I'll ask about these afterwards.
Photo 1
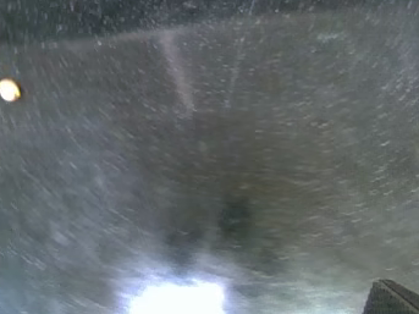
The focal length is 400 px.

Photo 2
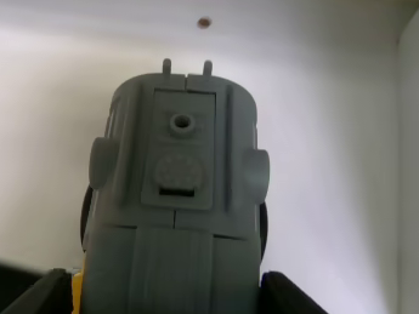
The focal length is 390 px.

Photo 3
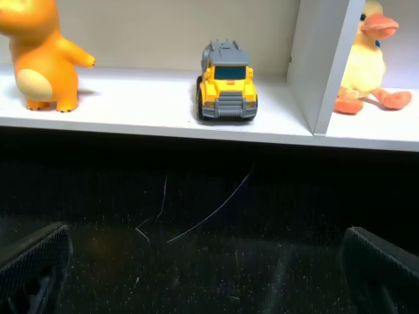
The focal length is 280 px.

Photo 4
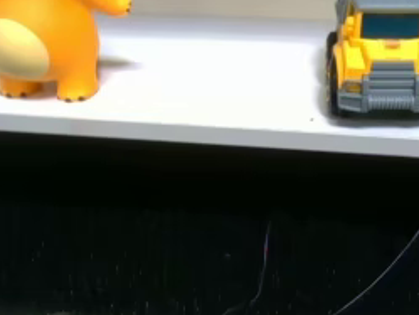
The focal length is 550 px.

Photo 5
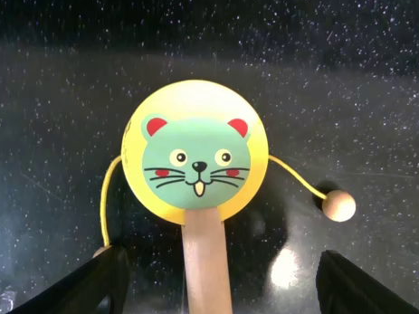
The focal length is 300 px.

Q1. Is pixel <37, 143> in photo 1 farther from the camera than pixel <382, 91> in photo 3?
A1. no

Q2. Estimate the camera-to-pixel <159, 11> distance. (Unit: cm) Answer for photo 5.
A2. around 10.5 cm

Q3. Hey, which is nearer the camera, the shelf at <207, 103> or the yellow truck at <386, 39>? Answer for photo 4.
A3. the yellow truck

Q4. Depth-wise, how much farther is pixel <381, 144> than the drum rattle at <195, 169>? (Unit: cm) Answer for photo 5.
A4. around 2.5 cm

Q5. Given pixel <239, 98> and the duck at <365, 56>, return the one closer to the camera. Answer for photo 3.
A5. pixel <239, 98>

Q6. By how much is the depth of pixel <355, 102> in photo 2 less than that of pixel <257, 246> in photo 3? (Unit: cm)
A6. 7.1 cm

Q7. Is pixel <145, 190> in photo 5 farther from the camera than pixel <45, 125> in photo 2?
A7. no

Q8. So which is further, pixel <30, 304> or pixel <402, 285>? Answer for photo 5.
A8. pixel <402, 285>

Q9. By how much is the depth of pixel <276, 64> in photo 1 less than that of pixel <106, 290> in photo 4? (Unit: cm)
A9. 8.4 cm

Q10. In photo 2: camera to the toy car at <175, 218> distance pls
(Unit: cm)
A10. around 8.8 cm

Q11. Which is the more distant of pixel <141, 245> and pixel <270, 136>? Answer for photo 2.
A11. pixel <270, 136>

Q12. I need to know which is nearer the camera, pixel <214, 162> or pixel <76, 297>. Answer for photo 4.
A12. pixel <76, 297>

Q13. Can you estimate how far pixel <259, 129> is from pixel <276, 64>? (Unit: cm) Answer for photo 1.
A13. around 4.5 cm

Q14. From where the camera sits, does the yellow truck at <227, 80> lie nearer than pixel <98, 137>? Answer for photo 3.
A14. yes

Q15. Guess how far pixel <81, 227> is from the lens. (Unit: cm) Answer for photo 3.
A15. around 29.7 cm

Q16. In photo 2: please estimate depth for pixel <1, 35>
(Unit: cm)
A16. around 22.5 cm

